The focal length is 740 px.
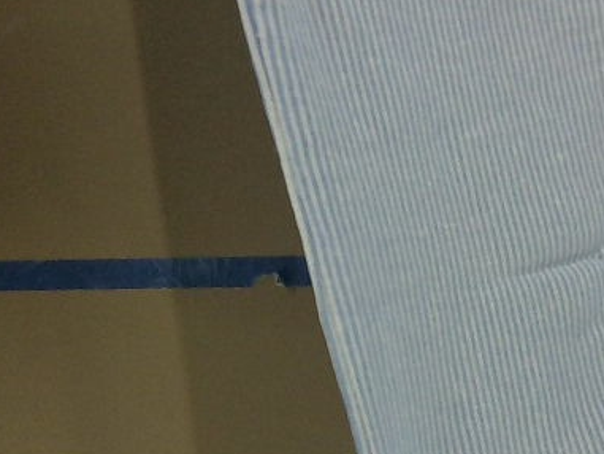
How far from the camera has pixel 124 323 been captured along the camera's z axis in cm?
24.7

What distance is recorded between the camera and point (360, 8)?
0.726 feet

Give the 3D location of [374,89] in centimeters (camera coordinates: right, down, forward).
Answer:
(2.2, -4.0, 22.2)

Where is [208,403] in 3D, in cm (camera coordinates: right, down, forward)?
(-3.2, 6.0, 24.9)

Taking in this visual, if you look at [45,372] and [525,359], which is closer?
[525,359]

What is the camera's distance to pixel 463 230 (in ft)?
0.724

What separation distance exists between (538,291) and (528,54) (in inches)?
2.82

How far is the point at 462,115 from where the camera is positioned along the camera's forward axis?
0.734ft

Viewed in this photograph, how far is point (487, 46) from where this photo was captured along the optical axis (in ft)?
0.734

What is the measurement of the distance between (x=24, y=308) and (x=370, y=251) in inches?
4.61

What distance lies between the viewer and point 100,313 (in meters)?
0.247

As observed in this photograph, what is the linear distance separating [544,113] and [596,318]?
0.065 m

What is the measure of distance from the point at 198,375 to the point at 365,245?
77mm

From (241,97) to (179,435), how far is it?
0.376ft

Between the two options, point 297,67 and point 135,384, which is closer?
point 297,67

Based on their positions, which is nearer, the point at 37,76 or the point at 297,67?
the point at 297,67

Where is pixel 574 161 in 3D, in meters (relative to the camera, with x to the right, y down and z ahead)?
(0.084, -0.020, 0.225)

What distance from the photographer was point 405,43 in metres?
0.223

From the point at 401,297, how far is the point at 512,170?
5.2 centimetres

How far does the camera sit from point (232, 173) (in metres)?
0.239

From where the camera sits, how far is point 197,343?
0.247 metres
